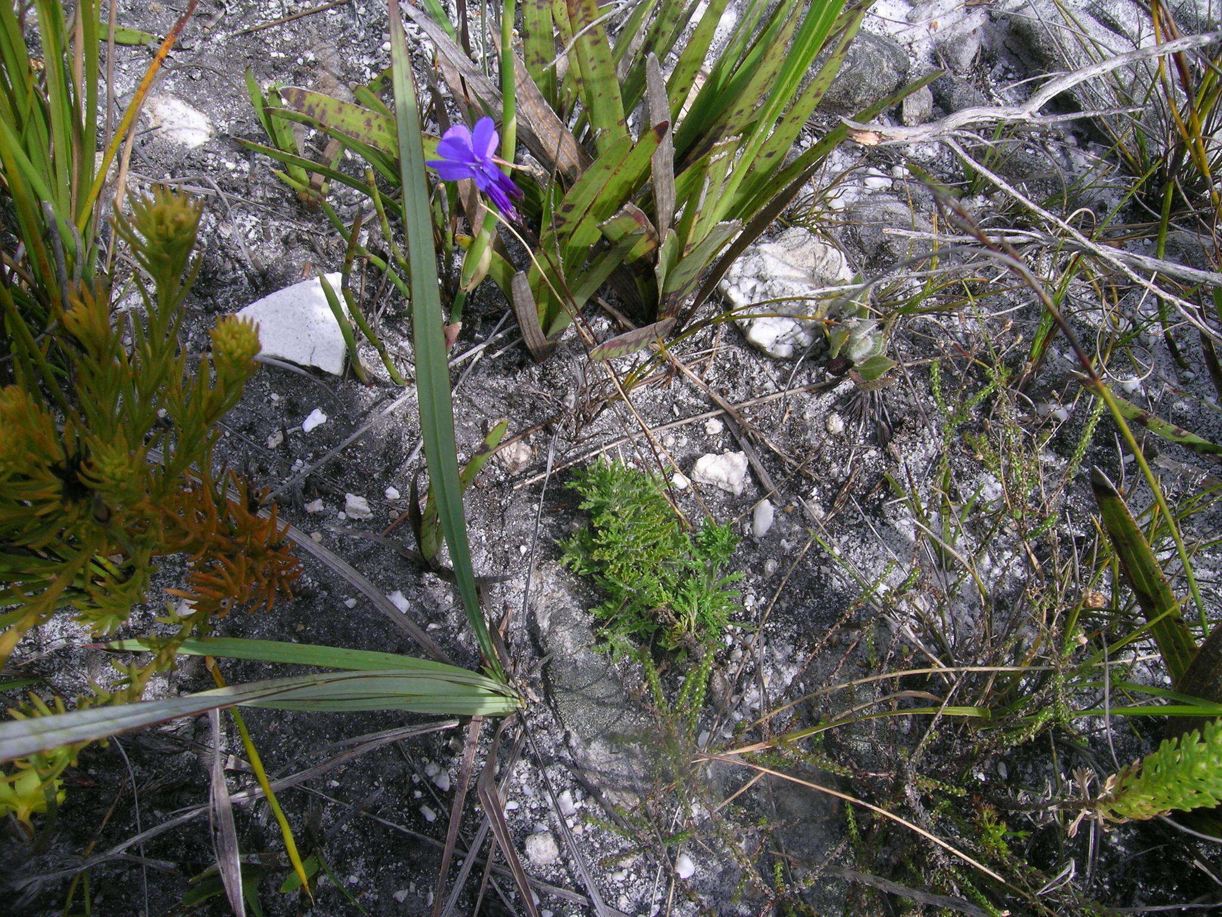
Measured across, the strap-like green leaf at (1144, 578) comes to 13 millimetres.
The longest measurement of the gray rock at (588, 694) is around 95 millimetres.
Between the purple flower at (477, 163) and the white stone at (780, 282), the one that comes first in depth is the purple flower.
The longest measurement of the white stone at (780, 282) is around 103 millimetres.
